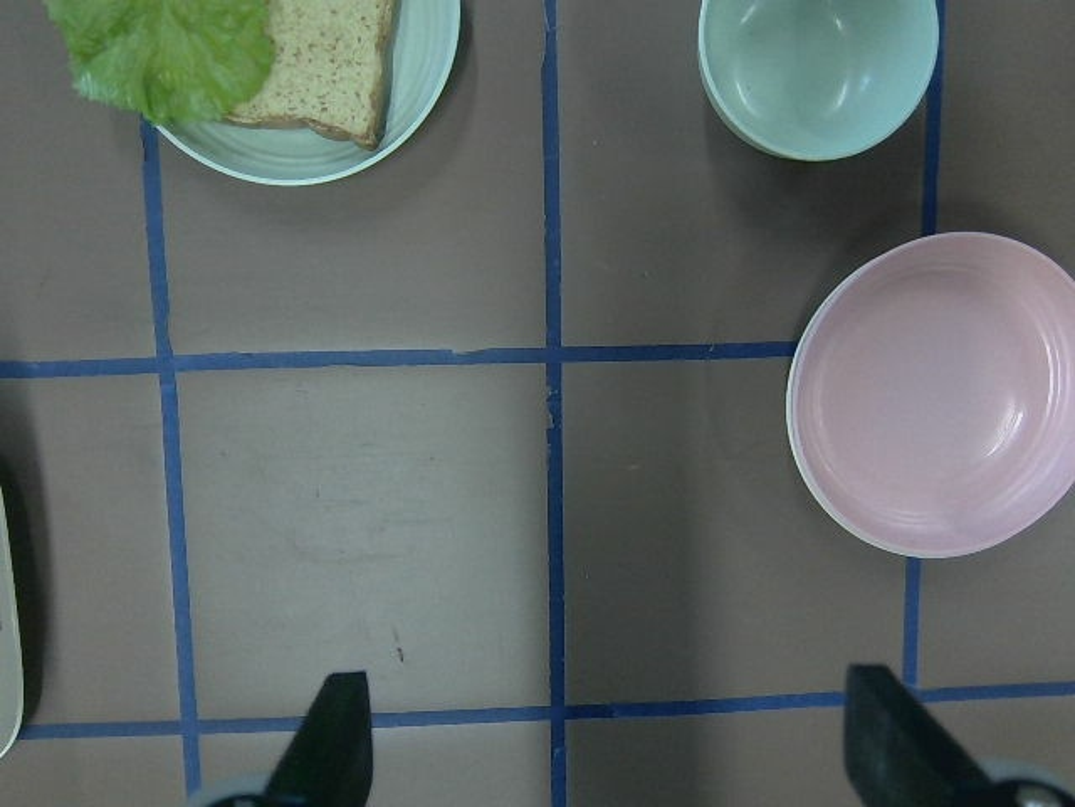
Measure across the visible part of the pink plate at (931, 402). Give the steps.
Physical size ≈ 19.9 cm
Edges: (930, 237), (930, 555)
Size in the image = 555 - 237 = 318 px
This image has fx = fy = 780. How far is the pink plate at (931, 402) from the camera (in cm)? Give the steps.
Depth = focal length · physical size / size in the image = 780 · 19.9 / 318 = 48.8 cm
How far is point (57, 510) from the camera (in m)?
0.492
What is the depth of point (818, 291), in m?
0.501
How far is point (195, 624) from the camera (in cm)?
50.4
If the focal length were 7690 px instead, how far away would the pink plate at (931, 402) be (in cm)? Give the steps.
Depth = focal length · physical size / size in the image = 7690 · 19.9 / 318 = 481.2 cm
